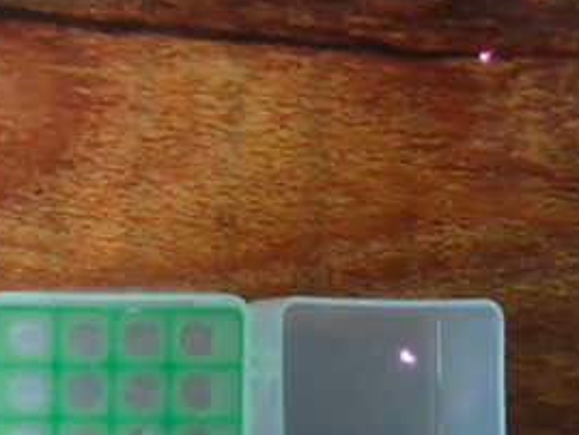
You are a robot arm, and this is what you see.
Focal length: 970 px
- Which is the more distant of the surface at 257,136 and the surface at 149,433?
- The surface at 257,136.
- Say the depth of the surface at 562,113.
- 0.46m.
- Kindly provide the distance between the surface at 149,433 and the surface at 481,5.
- 0.26m.
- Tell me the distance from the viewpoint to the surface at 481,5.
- 0.46m.
